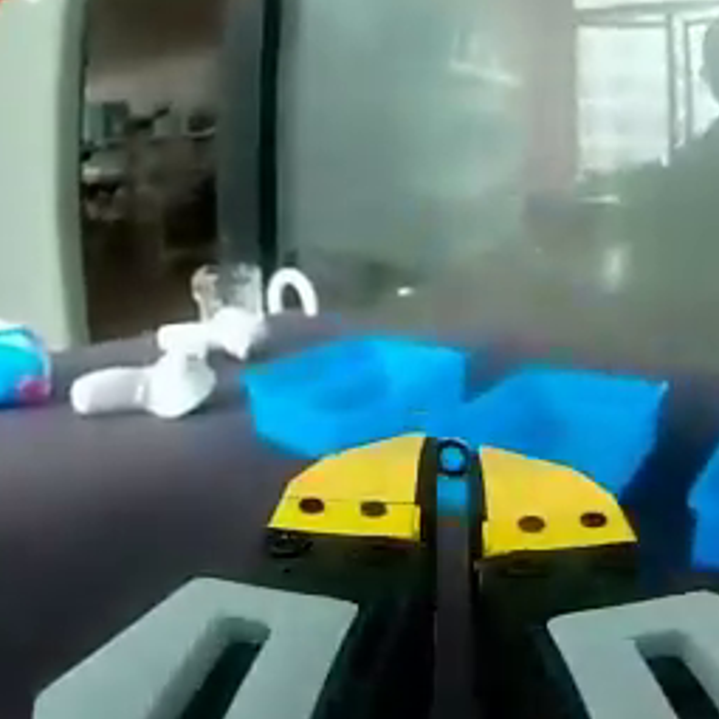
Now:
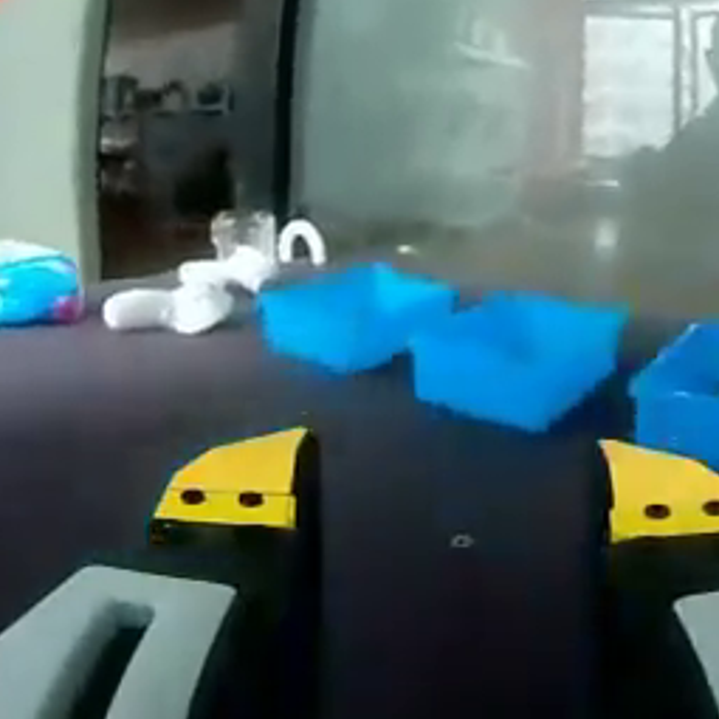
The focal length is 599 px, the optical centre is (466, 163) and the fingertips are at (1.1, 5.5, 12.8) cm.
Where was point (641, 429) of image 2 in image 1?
[696, 538]
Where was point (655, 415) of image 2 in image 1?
[718, 533]
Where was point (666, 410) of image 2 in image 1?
out of view
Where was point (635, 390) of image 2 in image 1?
[695, 501]
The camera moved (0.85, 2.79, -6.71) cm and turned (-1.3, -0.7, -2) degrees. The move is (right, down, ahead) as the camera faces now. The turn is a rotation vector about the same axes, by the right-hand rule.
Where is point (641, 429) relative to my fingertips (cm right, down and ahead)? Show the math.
Same point in image 1: (696, 538)
Lens distortion: too large to triangulate
Depth by eye ≈ 32.9 cm
Right of the camera ≈ 10.6 cm
Down from the camera ≈ 16.3 cm
From the fingertips = (right, down, depth) - fingertips = (10.6, 16.3, 32.9) - (1.1, 5.5, 12.8) = (9.5, 10.8, 20.1) cm
Would closing now pinch that exact spot? no
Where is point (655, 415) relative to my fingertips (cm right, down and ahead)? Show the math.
Same point in image 1: (718, 533)
Lens distortion: too large to triangulate
Depth by eye ≈ 32.4 cm
Right of the camera ≈ 11.3 cm
Down from the camera ≈ 15.2 cm
From the fingertips = (right, down, depth) - fingertips = (11.3, 15.2, 32.4) - (1.1, 5.5, 12.8) = (10.2, 9.7, 19.6) cm
Would closing now pinch that exact spot? no
